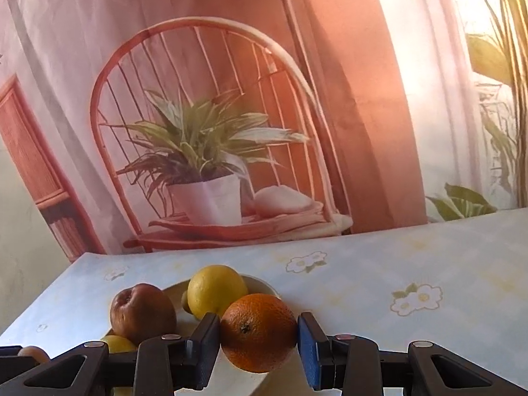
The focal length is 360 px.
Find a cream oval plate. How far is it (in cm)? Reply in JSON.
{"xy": [231, 387], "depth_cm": 25.3}
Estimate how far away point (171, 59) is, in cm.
43.8
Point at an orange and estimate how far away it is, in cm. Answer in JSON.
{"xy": [257, 327], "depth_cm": 12.8}
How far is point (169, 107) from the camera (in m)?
0.487
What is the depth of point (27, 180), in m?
0.705
